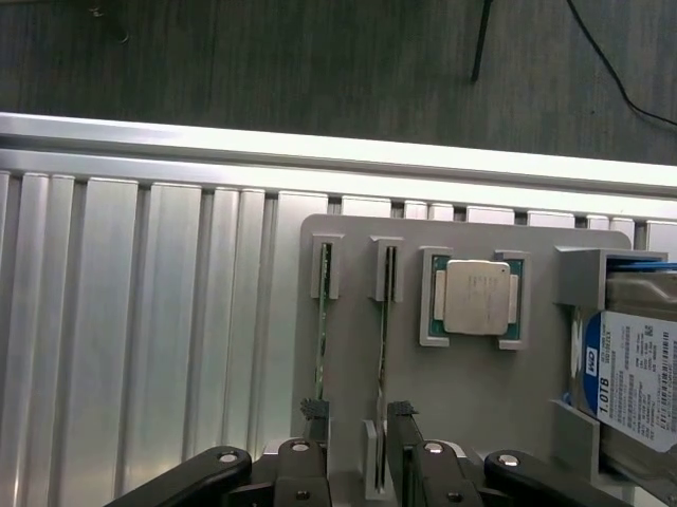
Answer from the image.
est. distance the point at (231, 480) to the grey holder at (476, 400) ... 20.1 cm.
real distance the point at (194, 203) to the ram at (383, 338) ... 14.2 cm.
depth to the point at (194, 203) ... 25.8 cm.
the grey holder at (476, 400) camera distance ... 25.4 cm.
